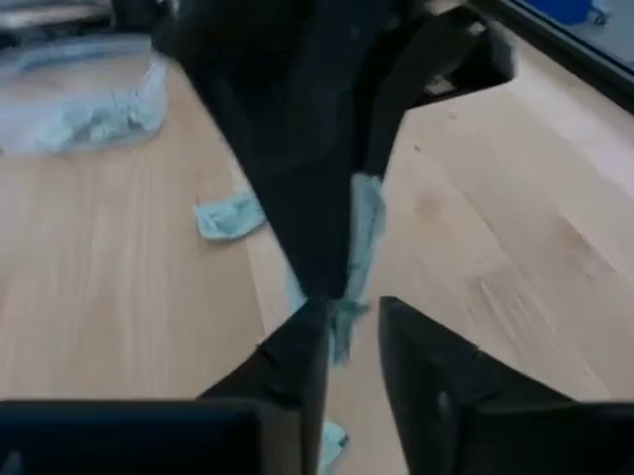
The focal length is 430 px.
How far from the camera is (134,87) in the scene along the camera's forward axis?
36.2cm

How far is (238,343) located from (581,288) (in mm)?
180

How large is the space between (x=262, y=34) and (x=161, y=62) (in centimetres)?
26.4

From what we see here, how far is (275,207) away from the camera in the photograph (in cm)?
11.9

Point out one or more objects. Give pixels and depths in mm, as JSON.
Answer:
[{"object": "small pale green sachet", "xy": [363, 238], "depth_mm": 117}]

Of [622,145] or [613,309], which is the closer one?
[613,309]

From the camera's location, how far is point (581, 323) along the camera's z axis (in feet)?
0.694

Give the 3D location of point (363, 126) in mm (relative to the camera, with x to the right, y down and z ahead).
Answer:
(13, -30, 117)

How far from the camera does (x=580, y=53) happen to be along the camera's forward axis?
365 mm

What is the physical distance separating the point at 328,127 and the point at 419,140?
229mm

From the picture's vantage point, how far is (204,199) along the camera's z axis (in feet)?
0.943

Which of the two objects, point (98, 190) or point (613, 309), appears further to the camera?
point (98, 190)

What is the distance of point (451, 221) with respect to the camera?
0.263m

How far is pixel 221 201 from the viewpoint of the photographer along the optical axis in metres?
0.280

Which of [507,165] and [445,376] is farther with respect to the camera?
[507,165]

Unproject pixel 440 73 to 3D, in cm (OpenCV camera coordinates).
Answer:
(3.8, -5.0, 13.2)

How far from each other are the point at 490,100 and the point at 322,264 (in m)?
0.299

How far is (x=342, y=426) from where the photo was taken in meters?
0.184
